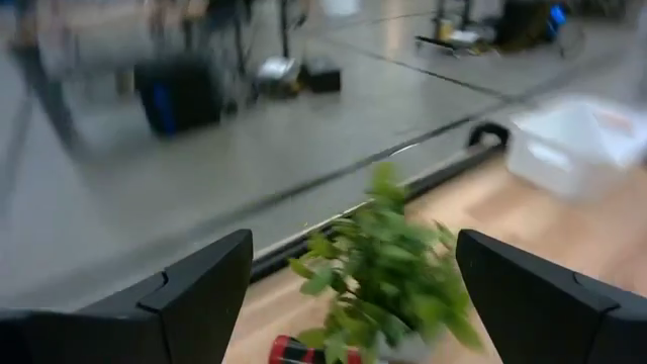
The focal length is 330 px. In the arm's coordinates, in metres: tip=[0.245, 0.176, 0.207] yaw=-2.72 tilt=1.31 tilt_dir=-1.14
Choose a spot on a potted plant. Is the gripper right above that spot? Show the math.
Potted plant: at (389, 264)
Going straight down, the gripper lands: below the image
Gap right in the image ≈ 0.030 m
Gap up in the image ≈ 0.071 m
Image right, in the arm's axes = (cos(yaw), sin(yaw)) = (cos(-2.72), sin(-2.72)) = (-0.912, -0.409)
Image up, in the arm's axes = (-sin(yaw), cos(yaw)) = (0.409, -0.912)
Move = gap right · image right + gap up · image up = 0.030 · (-0.912, -0.409) + 0.071 · (0.409, -0.912) = (0.002, -0.077) m
Target = tip + move = (0.245, 0.176) + (0.002, -0.077) = (0.247, 0.099) m
Length of the move = √(0.002² + (-0.077)²) = 0.077 m
Lined up (within 0.02 m)? 0.077 ≥ 0.02, so no
